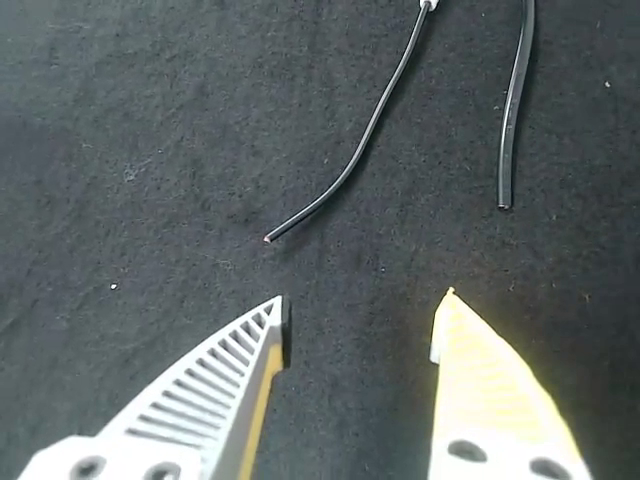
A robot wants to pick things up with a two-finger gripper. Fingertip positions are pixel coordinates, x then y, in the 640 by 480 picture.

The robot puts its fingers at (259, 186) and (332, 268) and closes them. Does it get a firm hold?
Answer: Yes

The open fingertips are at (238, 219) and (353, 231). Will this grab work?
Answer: No

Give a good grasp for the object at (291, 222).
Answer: [[279, 202], [323, 239]]

